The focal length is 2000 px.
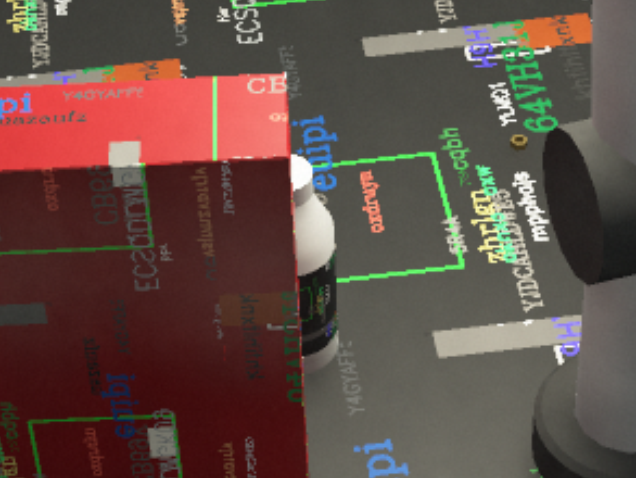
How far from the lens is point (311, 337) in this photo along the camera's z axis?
1128 mm

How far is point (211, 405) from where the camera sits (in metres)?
0.94

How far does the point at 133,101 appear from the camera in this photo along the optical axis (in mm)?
870

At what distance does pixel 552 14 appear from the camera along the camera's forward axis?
138.4cm

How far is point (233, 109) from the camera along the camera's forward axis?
863 mm

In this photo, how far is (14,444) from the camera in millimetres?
959

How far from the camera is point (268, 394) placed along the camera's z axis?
94.0cm

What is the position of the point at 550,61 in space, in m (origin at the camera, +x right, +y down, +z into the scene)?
(0.155, -0.118, 1.346)

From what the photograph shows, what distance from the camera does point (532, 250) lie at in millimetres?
1214

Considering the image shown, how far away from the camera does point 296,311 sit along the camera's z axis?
2.961 ft
